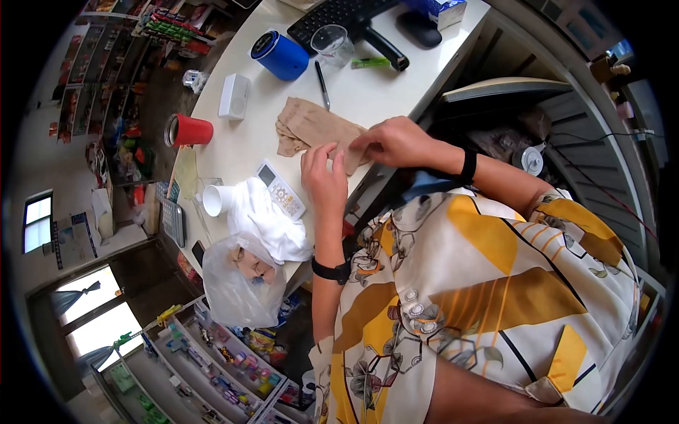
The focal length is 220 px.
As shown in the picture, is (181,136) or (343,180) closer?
(343,180)

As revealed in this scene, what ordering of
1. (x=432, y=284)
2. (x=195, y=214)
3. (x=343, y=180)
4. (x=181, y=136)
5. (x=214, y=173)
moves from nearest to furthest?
(x=432, y=284) < (x=343, y=180) < (x=181, y=136) < (x=214, y=173) < (x=195, y=214)

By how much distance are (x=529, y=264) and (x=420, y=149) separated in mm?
234

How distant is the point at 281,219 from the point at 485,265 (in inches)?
14.91

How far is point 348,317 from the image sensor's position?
0.27 metres

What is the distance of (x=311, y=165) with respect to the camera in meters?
0.35

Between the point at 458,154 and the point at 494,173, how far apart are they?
2.65 inches

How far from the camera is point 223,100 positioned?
428 mm

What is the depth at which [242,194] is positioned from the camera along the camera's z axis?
19.42 inches

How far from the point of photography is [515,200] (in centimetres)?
26.6

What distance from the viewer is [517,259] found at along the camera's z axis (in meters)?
0.15

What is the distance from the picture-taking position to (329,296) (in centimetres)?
37.0

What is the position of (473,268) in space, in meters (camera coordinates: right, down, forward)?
(0.132, 0.051, 0.187)

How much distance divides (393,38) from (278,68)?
0.26 m

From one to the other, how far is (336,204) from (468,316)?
0.845 feet

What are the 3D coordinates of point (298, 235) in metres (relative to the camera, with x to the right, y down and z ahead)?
(-0.092, 0.036, 0.459)

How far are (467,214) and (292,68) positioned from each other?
0.43 m

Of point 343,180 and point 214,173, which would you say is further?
point 214,173

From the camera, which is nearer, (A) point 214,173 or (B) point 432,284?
(B) point 432,284

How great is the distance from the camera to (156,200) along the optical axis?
2190mm

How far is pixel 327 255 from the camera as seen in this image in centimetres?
37.0

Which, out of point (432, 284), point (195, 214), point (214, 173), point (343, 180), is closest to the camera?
point (432, 284)

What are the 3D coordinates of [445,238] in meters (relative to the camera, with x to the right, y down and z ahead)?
(0.116, 0.022, 0.225)
